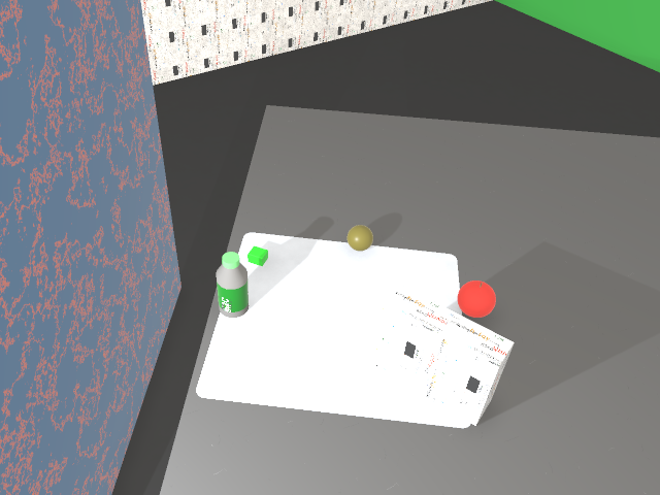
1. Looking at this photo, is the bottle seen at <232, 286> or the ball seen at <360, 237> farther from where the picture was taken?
The ball
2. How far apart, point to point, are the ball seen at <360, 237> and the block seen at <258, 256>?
209 mm
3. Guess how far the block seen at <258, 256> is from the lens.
1217 mm
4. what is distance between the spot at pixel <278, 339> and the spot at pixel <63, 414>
546 mm
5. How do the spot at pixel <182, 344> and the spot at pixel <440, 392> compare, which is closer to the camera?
The spot at pixel <440, 392>
